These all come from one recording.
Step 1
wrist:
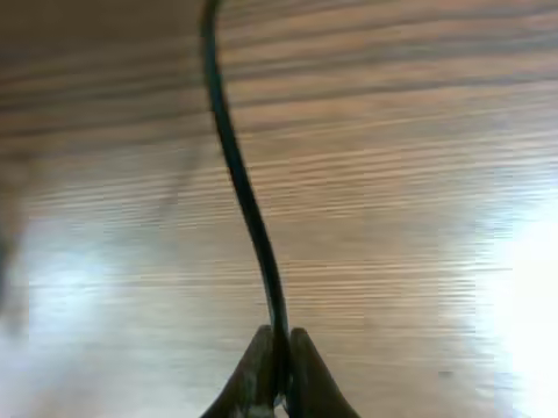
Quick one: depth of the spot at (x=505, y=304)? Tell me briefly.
Close to 15.3cm.
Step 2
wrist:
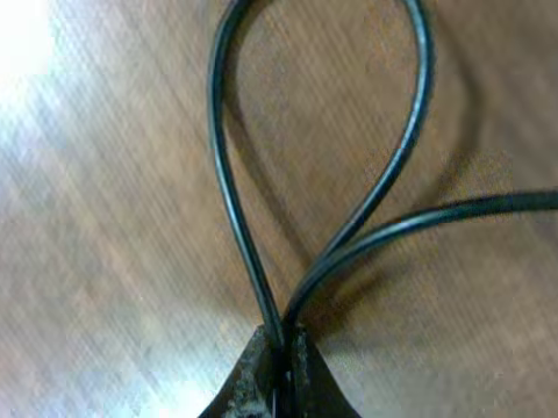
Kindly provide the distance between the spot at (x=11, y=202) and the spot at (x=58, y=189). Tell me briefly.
Just about 1.3cm.
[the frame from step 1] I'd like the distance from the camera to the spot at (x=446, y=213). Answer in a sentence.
The camera is 14.3cm from the spot at (x=446, y=213).
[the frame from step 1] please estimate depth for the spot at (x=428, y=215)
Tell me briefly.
Estimated at 14.5cm.
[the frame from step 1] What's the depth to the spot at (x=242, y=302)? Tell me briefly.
Looks like 18.1cm.
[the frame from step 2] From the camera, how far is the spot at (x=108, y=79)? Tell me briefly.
9.2cm.
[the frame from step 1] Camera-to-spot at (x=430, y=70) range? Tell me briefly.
Around 12.5cm.
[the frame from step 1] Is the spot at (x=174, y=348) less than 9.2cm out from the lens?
No
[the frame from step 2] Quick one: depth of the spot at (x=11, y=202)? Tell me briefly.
Somewhere near 9.8cm.
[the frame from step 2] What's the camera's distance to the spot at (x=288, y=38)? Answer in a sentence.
The depth is 8.9cm.
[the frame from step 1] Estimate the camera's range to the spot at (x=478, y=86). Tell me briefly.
Roughly 12.4cm.
